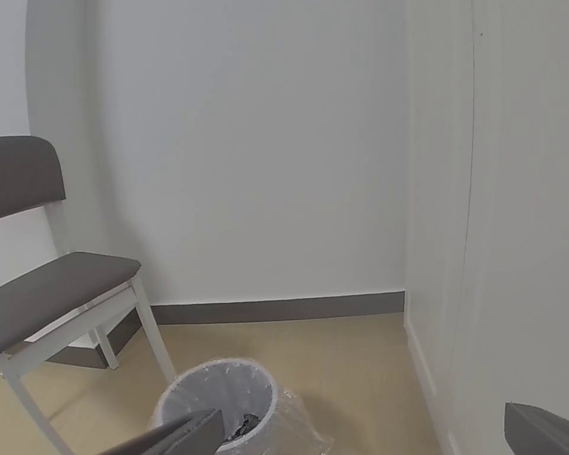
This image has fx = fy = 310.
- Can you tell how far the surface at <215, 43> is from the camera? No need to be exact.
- 0.91m.
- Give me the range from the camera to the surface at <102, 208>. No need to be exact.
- 1.12m.
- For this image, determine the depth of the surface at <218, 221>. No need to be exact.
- 1.08m.
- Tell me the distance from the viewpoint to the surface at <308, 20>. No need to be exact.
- 0.85m.
